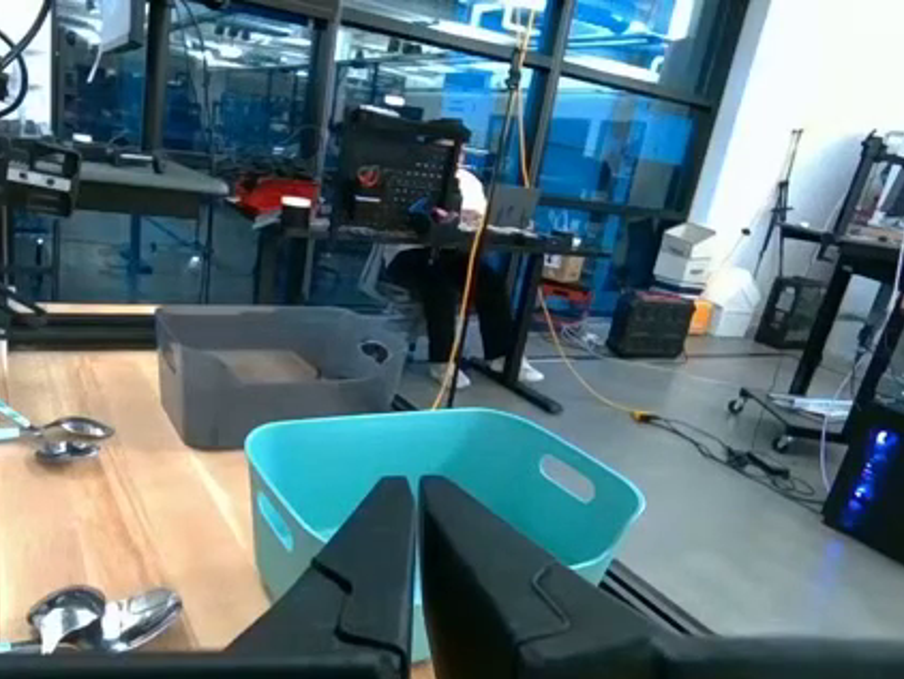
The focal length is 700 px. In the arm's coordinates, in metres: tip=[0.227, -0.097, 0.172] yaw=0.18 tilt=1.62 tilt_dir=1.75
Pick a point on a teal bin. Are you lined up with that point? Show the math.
Teal bin: pixel (322, 459)
Going straight down, the gripper lands: below the picture
Error right in the picture ≈ -0.010 m
Error up in the picture ≈ 0.287 m
Picture right, in the arm's axes = (cos(yaw), sin(yaw)) = (cos(0.18), sin(0.18)) = (0.984, 0.179)
Picture up, in the arm's axes = (-sin(yaw), cos(yaw)) = (-0.179, 0.984)
Move = error right · picture right + error up · picture up = -0.010 · (0.984, 0.179) + 0.287 · (-0.179, 0.984) = (-0.061, 0.281) m
Goal = tip + move = (0.227, -0.097) + (-0.061, 0.281) = (0.166, 0.184) m
Distance to move = √((-0.061)² + 0.281²) = 0.288 m
Lined up (within 0.02 m)? 0.288 ≥ 0.02, so no
